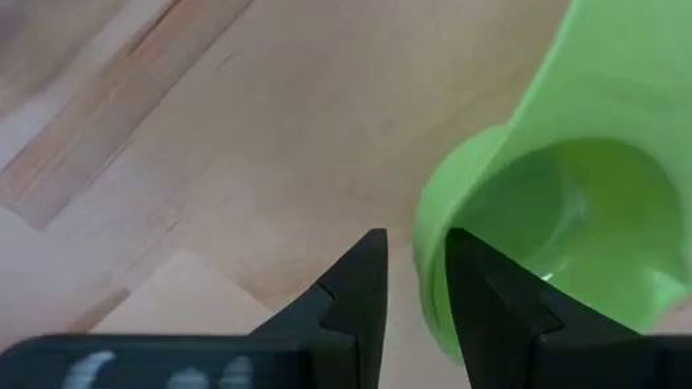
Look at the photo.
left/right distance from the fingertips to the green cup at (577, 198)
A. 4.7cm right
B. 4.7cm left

A

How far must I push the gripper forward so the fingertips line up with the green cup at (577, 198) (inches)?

0.7in

